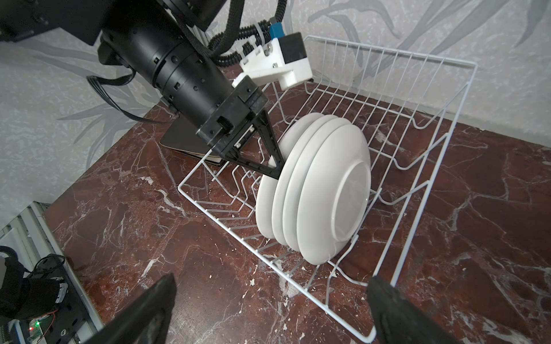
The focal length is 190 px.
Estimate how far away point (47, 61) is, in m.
0.482
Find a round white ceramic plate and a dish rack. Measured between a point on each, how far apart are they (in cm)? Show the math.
Round white ceramic plate: pixel (337, 182), depth ≈ 24.4 cm
Dish rack: pixel (395, 90), depth ≈ 48.4 cm
Gap in the image plane ≈ 30.8 cm
Depth gap = 48.4 - 24.4 = 24.0 cm
Total distance = sqrt(gap in the image plane^2 + depth gap^2) = sqrt(30.8^2 + 24.0^2) = 39.0 cm
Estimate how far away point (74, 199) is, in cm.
53.5
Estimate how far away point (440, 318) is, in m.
0.280
